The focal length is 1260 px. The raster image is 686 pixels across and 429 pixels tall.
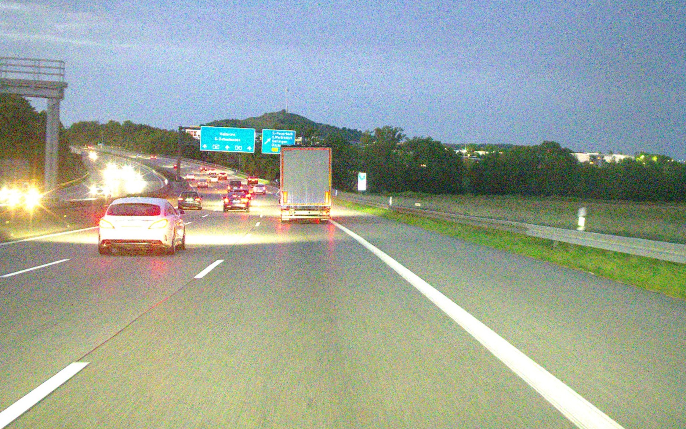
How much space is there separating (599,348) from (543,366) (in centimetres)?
156

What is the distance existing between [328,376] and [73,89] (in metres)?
49.4

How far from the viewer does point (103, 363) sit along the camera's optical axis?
1116cm

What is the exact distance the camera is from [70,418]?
8389 mm

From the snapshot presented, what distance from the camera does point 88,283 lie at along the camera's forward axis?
808 inches

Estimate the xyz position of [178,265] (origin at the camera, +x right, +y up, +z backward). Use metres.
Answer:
(-3.37, -1.02, -25.77)

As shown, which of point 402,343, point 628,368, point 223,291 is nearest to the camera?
point 628,368

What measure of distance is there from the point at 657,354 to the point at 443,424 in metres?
4.37

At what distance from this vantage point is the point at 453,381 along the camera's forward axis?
10297 millimetres

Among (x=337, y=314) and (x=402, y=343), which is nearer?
(x=402, y=343)

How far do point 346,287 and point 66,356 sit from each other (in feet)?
29.5

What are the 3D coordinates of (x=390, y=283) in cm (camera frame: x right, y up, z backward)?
(80, -116, -2119)

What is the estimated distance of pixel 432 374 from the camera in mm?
10636

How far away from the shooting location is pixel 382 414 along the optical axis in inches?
341

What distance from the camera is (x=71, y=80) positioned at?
57.4 m

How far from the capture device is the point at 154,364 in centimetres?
1105

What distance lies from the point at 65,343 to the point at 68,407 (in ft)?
12.2

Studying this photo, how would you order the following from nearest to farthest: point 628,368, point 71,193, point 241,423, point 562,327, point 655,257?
1. point 241,423
2. point 628,368
3. point 562,327
4. point 655,257
5. point 71,193

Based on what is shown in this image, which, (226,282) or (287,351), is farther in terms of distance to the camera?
(226,282)

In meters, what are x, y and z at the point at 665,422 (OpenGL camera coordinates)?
(2.15, -1.38, -8.40)

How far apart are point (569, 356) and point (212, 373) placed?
3.45 metres

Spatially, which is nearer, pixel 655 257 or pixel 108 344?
pixel 108 344

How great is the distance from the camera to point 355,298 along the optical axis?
59.1ft
